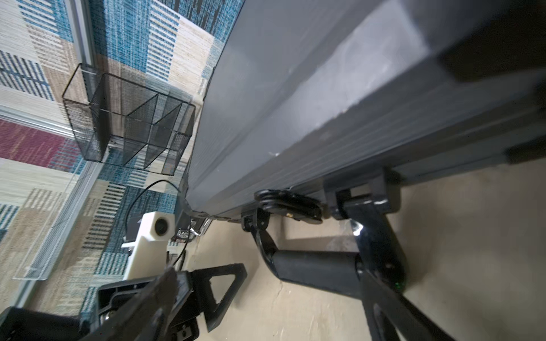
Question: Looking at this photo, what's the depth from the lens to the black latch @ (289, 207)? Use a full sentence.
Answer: In this image, the depth of the black latch @ (289, 207) is roughly 13.0 centimetres.

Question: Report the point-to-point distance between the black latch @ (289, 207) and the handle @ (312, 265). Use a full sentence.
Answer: Between the black latch @ (289, 207) and the handle @ (312, 265), the distance is 4.4 centimetres.

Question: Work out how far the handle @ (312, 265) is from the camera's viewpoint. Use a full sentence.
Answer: The estimated depth of the handle @ (312, 265) from the camera is 13.6 centimetres.

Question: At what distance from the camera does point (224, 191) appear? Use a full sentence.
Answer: Looking through the camera, point (224, 191) is about 15.5 centimetres away.

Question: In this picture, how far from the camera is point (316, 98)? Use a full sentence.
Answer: The depth of point (316, 98) is 6.5 centimetres.

